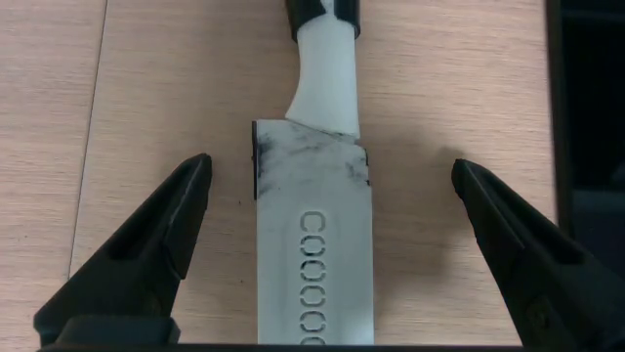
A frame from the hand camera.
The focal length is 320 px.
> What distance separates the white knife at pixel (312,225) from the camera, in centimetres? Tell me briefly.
That's 10.0 cm.
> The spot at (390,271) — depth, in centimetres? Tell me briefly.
Depth: 13.8 cm.
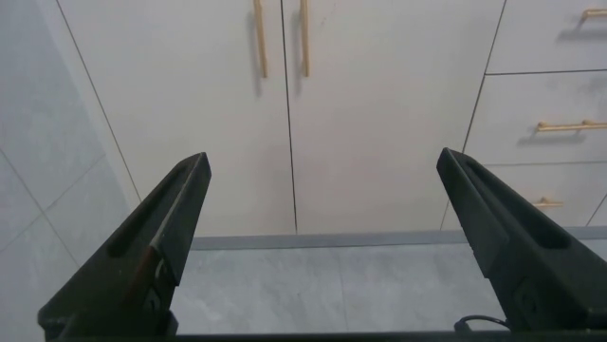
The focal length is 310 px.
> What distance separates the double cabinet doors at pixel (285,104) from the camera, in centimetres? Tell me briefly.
That's 62.1 cm.
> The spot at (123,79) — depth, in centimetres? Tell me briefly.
Depth: 58.7 cm.
